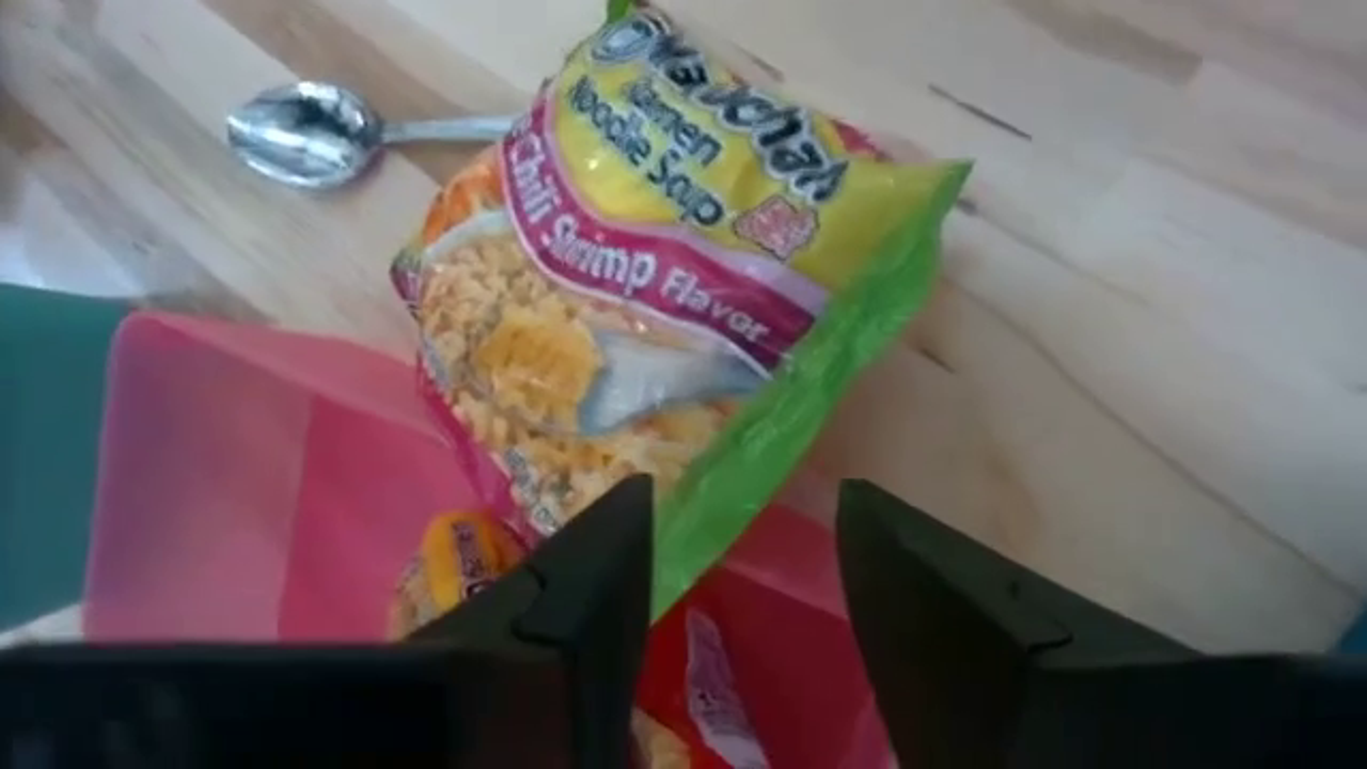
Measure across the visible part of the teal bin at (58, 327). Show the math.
True size ≈ 13.5 cm
Edges: (65, 295), (65, 605)
Size in the image = 605 − 295 = 310 px
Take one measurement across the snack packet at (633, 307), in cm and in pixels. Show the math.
True size ≈ 10.0 cm
Edges: (506, 470), (793, 104)
Size in the image = √((793 − 506)² + (470 − 104)²) = 465 px
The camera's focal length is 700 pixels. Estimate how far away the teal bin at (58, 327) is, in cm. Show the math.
Depth = focal length × true size / size in the image = 700 × 13.5 / 310 = 30.5 cm
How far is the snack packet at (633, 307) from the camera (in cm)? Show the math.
Depth = focal length × true size / size in the image = 700 × 10.0 / 465 = 15.1 cm
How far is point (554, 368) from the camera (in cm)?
14.8
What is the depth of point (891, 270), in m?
0.13
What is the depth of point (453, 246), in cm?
18.5
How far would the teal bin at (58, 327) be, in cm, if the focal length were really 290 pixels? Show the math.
Depth = focal length × true size / size in the image = 290 × 13.5 / 310 = 12.6 cm
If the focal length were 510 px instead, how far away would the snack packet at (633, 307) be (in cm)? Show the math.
Depth = focal length × true size / size in the image = 510 × 10.0 / 465 = 11.0 cm
